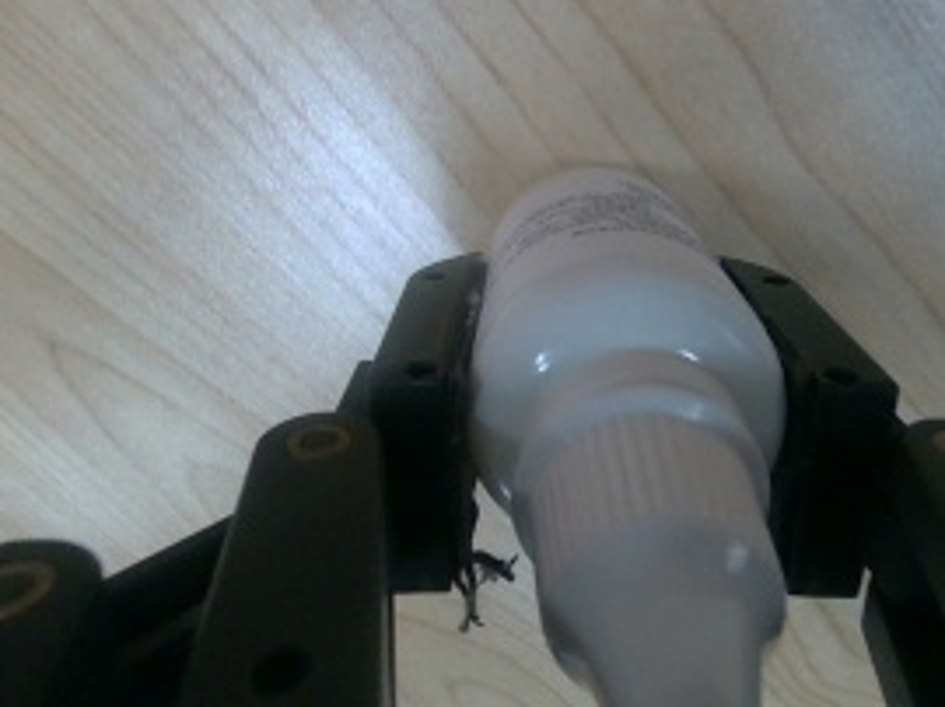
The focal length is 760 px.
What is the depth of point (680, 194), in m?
0.12
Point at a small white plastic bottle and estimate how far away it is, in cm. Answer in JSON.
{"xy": [621, 376], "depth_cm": 6.8}
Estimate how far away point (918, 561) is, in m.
0.07
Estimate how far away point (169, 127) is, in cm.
11.4
